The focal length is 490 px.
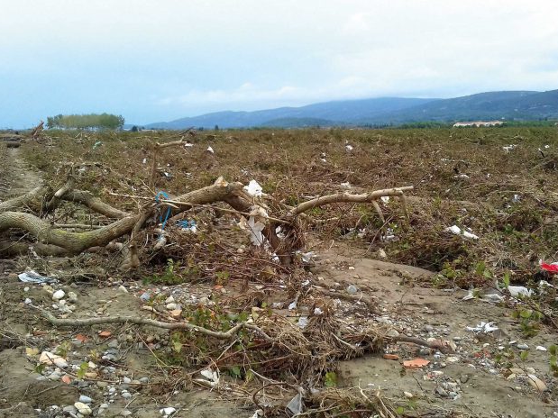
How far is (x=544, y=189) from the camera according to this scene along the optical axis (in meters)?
6.01

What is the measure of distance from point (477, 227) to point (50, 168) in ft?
25.2

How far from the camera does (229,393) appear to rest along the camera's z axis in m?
2.22

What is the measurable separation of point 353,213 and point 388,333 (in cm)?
256

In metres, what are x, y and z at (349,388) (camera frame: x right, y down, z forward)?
(0.31, 0.80, 2.18)

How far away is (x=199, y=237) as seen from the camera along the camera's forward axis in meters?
3.86

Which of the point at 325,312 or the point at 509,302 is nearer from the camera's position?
the point at 325,312

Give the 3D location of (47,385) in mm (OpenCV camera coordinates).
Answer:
(-1012, 771, 2189)

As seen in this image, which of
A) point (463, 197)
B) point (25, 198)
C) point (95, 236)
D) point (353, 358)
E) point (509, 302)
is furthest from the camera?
point (463, 197)

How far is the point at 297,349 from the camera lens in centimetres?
238

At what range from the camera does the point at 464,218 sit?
5032 mm

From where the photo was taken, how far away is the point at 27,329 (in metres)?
2.72

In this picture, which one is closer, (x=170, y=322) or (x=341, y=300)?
(x=170, y=322)

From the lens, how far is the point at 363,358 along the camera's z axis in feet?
8.36

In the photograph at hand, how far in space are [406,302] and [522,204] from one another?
2.85m

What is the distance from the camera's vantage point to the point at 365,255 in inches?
172

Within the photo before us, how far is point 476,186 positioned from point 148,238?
496 cm

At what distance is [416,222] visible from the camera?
15.8 ft

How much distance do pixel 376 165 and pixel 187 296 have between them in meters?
6.57

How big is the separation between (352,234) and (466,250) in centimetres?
128

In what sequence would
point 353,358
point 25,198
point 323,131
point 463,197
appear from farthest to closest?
point 323,131 > point 463,197 > point 25,198 > point 353,358

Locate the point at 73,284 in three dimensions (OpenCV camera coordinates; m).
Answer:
(-1.41, 0.52, 3.43)

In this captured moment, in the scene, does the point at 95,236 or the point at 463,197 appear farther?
the point at 463,197
